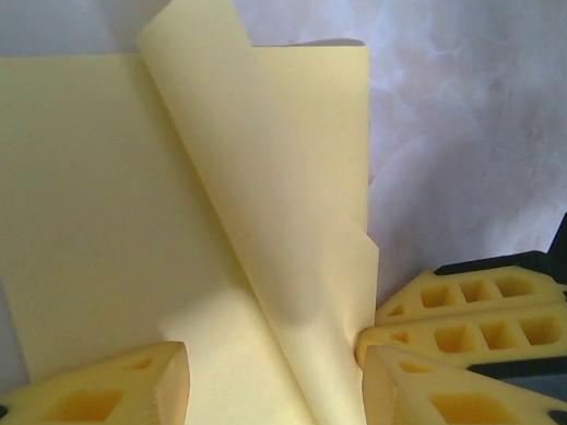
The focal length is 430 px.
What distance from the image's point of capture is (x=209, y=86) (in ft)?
0.283

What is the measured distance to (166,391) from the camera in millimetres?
78

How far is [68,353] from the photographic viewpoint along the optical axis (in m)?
0.081

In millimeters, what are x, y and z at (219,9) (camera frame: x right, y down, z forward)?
(-13, -41, 86)

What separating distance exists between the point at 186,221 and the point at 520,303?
0.342 feet

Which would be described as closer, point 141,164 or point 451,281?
point 141,164

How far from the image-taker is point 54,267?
0.250ft

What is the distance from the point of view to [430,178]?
0.528ft

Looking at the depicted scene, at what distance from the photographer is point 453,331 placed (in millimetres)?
131

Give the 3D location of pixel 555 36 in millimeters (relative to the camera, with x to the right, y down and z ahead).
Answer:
(138, -90, 219)

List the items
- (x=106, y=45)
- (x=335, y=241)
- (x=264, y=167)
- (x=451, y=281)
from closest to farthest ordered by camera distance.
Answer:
(x=106, y=45) → (x=264, y=167) → (x=335, y=241) → (x=451, y=281)

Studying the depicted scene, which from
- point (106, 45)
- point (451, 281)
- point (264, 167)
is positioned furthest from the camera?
point (451, 281)

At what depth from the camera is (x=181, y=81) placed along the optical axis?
0.083 metres

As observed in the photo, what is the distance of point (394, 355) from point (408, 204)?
0.078m

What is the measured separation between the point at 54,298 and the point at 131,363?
1.9 centimetres

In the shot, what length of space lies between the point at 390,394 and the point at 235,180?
0.052 m

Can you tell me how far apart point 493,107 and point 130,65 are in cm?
16.0

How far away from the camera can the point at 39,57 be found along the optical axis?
6.8 cm

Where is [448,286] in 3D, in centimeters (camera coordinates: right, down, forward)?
(5.6, 2.5, 14.8)

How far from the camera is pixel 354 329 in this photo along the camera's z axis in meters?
0.137

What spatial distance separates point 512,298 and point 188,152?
0.108m

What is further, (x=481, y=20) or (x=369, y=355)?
(x=481, y=20)

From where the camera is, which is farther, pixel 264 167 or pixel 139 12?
pixel 264 167
